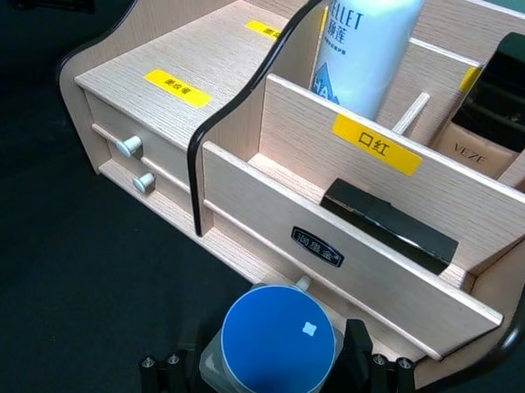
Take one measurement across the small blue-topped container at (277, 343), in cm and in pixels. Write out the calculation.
Actual size ≈ 5.3 cm
Opposite edges: (223, 320), (324, 381)
Size in pixels = sqrt((324 - 223)^2 + (381 - 320)^2) = 118 px
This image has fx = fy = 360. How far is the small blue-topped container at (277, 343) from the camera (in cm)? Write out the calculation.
Distance from the camera = focal length * actual size / size in pixels = 360 * 5.3 / 118 = 16.2 cm
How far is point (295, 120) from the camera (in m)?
0.213
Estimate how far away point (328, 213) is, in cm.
16.8
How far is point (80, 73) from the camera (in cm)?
23.1
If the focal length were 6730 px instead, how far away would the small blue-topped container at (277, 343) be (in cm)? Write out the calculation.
Distance from the camera = focal length * actual size / size in pixels = 6730 * 5.3 / 118 = 302.3 cm
